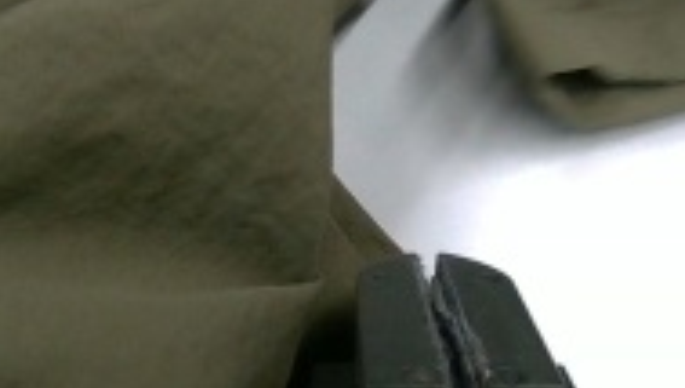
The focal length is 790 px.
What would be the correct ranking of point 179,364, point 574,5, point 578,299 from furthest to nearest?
point 574,5, point 578,299, point 179,364

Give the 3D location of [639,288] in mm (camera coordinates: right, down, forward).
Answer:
(50, 16, 129)

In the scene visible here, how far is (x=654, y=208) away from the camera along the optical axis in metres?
0.138

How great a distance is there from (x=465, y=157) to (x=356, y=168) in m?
0.020

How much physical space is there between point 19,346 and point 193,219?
0.083 feet

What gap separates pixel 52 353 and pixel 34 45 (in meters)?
0.036

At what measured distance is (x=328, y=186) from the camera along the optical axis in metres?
0.101

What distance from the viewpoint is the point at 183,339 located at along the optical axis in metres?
0.094

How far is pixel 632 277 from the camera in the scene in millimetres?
130

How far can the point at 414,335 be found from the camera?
8.5 cm

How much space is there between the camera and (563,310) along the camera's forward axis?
0.127 m

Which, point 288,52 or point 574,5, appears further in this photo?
point 574,5

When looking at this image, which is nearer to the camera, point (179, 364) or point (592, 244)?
point (179, 364)

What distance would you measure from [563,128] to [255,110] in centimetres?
7.3

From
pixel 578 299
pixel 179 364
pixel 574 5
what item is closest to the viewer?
pixel 179 364

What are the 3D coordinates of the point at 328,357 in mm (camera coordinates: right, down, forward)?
(-2, 21, 102)

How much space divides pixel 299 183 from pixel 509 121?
0.207 feet

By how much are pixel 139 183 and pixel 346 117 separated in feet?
0.197

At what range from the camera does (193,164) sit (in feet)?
0.316

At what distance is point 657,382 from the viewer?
4.72 inches

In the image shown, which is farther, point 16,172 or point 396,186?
point 396,186

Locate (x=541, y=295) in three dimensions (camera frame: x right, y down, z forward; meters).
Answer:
(0.033, 0.017, 0.128)

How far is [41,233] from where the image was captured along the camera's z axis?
0.315 ft
